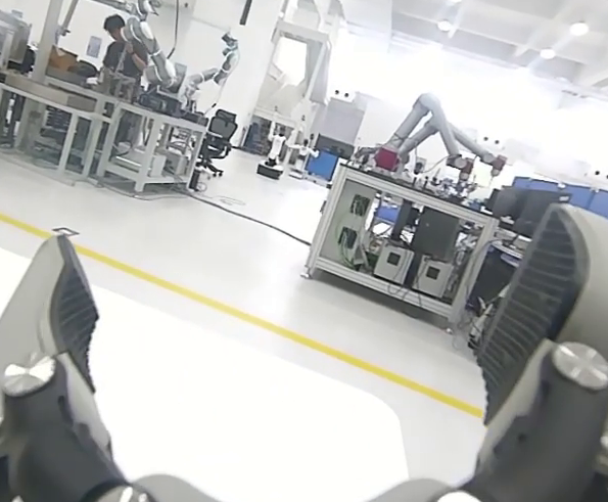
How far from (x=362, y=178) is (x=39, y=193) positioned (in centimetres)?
233.2

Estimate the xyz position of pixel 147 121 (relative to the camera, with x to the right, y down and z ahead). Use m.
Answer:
(-1.464, -1.233, 4.118)

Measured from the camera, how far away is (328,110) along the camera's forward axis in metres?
6.63

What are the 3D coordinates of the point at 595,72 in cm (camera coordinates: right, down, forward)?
(410.0, -255.2, 625.7)

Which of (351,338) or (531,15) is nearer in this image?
(351,338)

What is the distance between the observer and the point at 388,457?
22.94 inches

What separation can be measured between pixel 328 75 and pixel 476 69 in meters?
2.18

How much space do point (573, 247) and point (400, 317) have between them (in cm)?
342.9

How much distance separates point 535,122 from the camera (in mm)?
6439

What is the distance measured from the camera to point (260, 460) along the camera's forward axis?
0.50 metres

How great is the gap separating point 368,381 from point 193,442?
76.56 inches

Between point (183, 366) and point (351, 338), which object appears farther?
point (351, 338)

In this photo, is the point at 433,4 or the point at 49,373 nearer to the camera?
the point at 49,373

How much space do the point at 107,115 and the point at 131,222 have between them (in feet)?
4.21

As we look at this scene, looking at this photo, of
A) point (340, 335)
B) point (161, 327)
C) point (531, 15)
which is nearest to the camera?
point (161, 327)

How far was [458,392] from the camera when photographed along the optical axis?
2.57 meters

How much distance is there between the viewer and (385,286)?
346.2cm

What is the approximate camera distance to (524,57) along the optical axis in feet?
21.21

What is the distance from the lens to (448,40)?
6.48 metres

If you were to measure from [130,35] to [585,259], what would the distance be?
4.00 metres

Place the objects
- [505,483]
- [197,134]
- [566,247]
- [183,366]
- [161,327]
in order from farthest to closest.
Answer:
1. [197,134]
2. [161,327]
3. [183,366]
4. [566,247]
5. [505,483]

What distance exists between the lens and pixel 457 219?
3479 millimetres

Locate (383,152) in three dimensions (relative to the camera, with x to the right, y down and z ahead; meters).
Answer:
(0.630, -0.802, 3.586)
